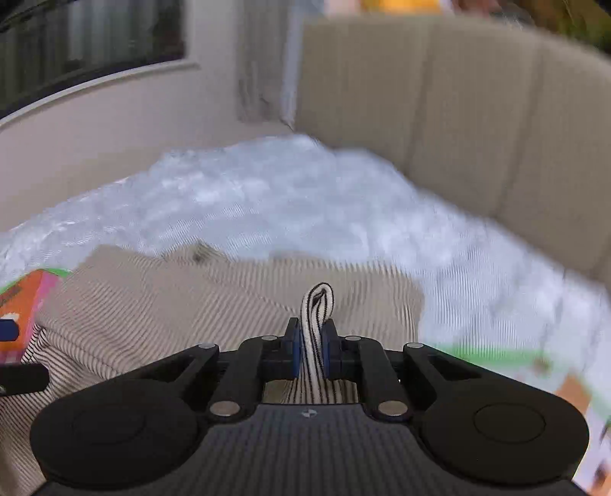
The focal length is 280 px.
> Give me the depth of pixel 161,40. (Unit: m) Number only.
0.924
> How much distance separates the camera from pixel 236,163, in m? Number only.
0.485
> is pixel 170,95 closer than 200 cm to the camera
Yes
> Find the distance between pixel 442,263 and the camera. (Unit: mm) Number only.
289
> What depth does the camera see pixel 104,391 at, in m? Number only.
0.052
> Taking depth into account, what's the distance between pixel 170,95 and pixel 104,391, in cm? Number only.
143.7
